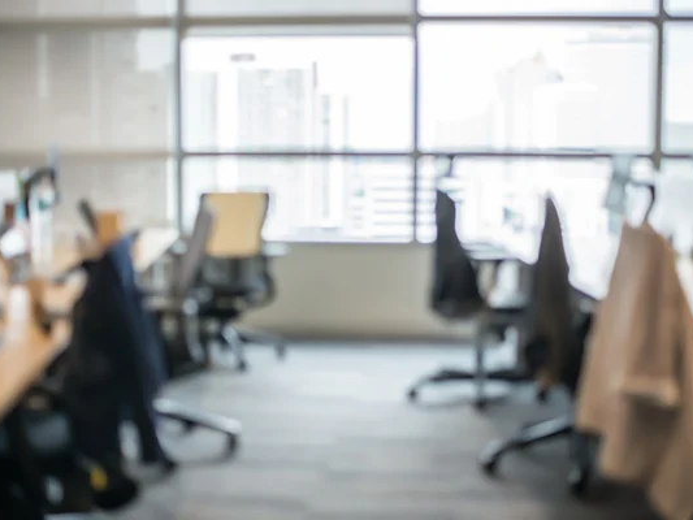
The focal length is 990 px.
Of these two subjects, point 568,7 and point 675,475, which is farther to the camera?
point 568,7

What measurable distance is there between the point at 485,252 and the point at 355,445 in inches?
56.9

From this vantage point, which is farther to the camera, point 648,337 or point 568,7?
point 568,7

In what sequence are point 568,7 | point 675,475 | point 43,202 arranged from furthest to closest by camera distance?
point 568,7 → point 43,202 → point 675,475

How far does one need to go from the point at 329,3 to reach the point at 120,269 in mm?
4168

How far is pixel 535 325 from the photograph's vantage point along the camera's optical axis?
3.59m

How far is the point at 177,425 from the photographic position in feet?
15.0

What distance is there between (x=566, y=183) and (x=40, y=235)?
3383 millimetres

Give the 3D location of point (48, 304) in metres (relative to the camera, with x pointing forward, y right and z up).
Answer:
(3.45, -1.04, -0.16)

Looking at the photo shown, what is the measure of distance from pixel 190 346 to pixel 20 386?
153 centimetres

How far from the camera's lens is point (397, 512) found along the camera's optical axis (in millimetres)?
3495

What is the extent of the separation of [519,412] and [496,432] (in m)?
0.38

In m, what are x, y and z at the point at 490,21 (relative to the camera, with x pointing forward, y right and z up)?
(6.33, 0.93, 1.53)

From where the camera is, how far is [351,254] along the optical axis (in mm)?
6457

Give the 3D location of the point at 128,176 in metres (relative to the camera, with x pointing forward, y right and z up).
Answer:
(6.47, -1.44, 0.55)

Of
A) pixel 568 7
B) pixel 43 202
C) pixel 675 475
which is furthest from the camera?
pixel 568 7

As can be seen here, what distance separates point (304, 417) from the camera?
470 cm

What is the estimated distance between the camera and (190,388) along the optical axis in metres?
5.28

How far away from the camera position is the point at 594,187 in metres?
6.48

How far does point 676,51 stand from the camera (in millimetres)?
6337

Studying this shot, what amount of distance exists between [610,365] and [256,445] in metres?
2.02

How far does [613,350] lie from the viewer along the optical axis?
2.65 meters

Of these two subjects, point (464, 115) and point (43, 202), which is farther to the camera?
point (464, 115)
